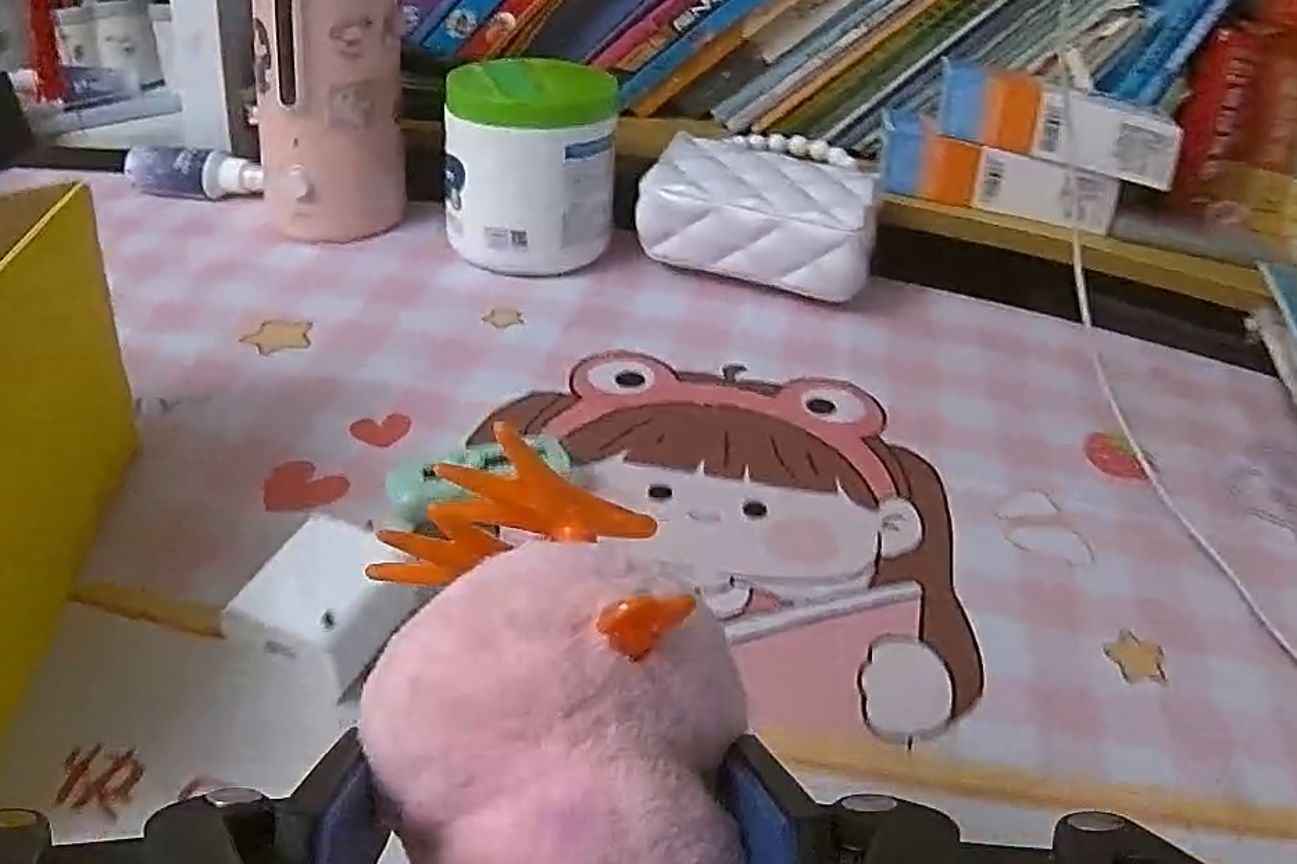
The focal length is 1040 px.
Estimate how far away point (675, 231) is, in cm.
52.5
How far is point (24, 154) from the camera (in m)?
0.733
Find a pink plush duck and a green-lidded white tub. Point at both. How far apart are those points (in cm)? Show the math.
Pink plush duck: pixel (568, 781), depth ≈ 11.3 cm
Green-lidded white tub: pixel (529, 164), depth ≈ 49.7 cm
Difference across the image ≈ 20.2 cm
Depth difference = 49.7 - 11.3 = 38.4 cm
Distance = √(difference across the image² + depth difference²) = √(20.2² + 38.4²) = 43.4 cm
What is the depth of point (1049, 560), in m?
0.371
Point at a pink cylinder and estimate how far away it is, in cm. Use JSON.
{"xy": [325, 92], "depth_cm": 51.9}
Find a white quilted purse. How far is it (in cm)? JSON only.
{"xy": [758, 210], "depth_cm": 50.0}
